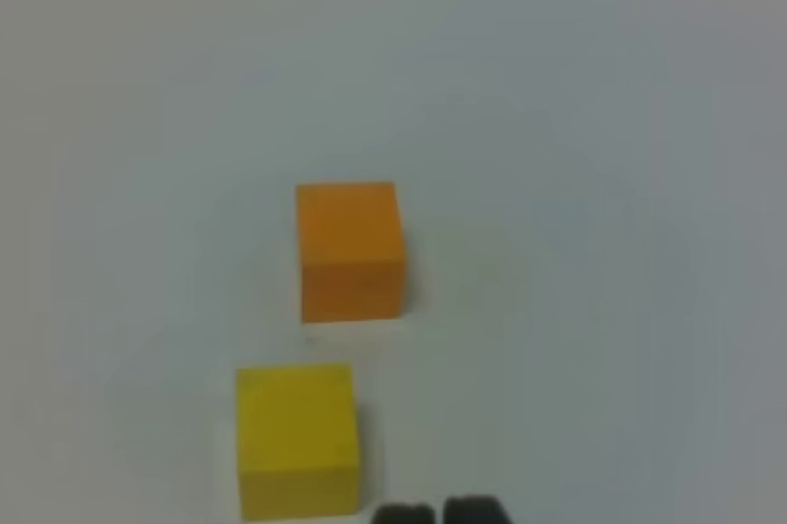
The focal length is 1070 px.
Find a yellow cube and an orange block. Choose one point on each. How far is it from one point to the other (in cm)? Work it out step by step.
Yellow cube: pixel (297, 429), depth ≈ 36.0 cm
Orange block: pixel (352, 240), depth ≈ 41.3 cm
Offset in the image plane ≈ 6.8 cm
Depth offset = 41.3 − 36.0 = 5.3 cm
Straight-line distance = √(offset in the image plane² + depth offset²) = √(6.8² + 5.3²) = 8.6 cm
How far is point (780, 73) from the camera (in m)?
0.56
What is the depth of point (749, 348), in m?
0.45
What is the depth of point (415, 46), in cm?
55.0
